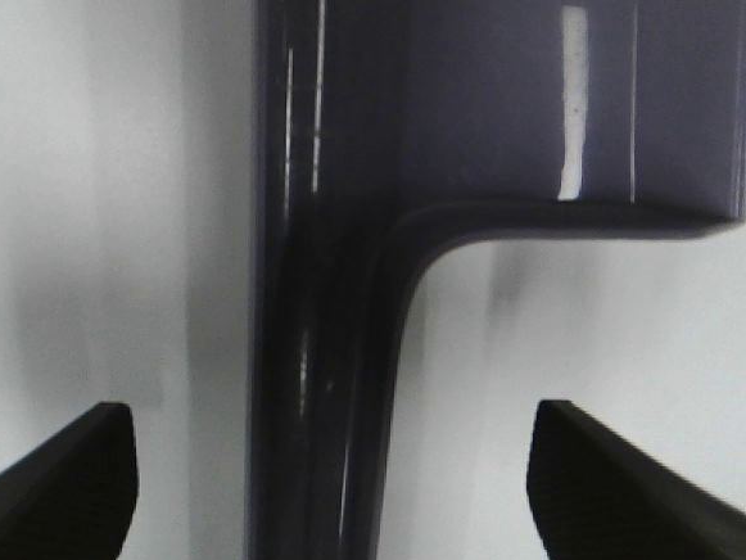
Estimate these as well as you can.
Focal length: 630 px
Taken left-right from the claw, the dark grey dustpan near (430, 127) is located 2.2cm to the right.
Looking through the camera, the dark grey dustpan near (430, 127) is about 13.8cm away.
In the eye-in-hand camera, the up/down gap between the gripper's aim and the dark grey dustpan near (430, 127) is 5.5cm up.
